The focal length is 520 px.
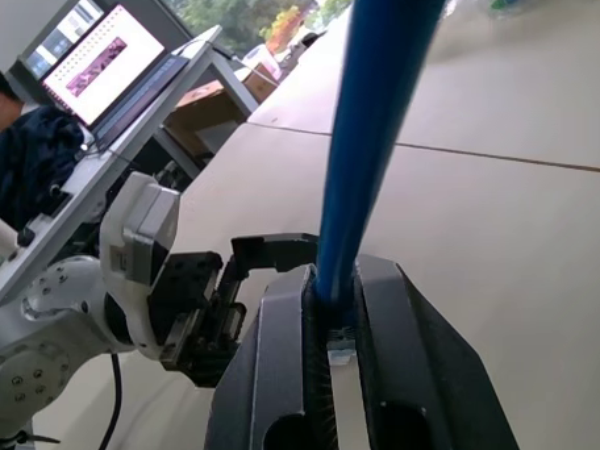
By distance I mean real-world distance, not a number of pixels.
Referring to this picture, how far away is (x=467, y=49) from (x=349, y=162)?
1.481ft

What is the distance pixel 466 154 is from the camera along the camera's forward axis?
0.355 meters

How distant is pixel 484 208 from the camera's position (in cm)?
30.6

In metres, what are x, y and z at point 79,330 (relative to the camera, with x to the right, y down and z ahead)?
(-0.134, 0.065, 0.311)

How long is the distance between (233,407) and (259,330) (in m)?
0.015

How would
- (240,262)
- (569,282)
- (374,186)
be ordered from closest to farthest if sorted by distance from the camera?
(374,186) < (569,282) < (240,262)

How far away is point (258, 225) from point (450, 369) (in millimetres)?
428

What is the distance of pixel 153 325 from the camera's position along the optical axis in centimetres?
28.8

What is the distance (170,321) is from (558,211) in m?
0.218

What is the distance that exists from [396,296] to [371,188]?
0.020 m

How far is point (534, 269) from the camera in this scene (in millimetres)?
253

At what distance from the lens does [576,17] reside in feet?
1.318

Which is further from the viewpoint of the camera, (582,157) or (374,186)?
(582,157)

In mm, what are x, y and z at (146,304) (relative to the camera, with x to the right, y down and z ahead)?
(-83, 43, 280)

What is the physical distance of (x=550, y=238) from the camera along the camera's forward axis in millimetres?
262

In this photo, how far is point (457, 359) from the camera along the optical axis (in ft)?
0.224

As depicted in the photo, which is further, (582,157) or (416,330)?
(582,157)

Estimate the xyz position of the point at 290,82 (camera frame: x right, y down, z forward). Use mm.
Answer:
(-15, -213, 788)

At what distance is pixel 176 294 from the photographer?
0.289 metres

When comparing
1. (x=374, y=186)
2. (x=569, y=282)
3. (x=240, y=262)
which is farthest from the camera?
(x=240, y=262)

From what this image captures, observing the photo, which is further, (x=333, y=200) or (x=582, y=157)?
(x=582, y=157)

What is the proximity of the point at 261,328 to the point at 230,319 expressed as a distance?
0.756ft

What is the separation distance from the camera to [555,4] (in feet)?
1.418
